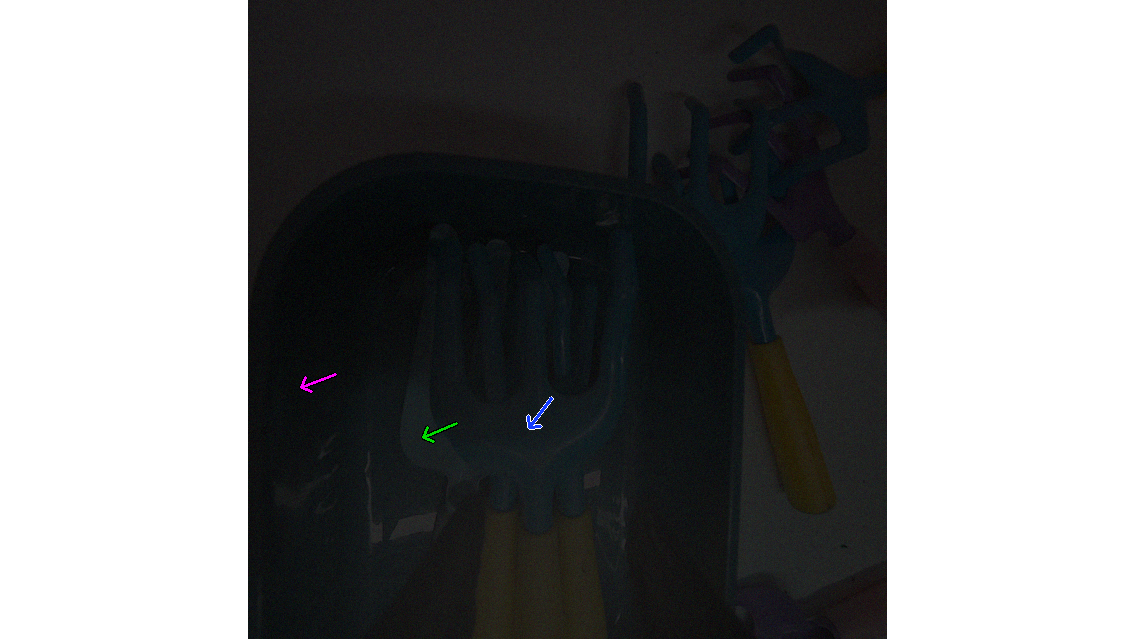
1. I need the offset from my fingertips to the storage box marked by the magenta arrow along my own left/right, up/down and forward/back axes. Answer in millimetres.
left: 82 / up: 16 / forward: 31
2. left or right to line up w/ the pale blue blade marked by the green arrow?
left
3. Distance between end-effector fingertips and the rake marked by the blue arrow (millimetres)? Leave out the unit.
48
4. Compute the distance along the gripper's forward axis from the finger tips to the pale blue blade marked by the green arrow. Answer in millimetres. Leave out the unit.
61
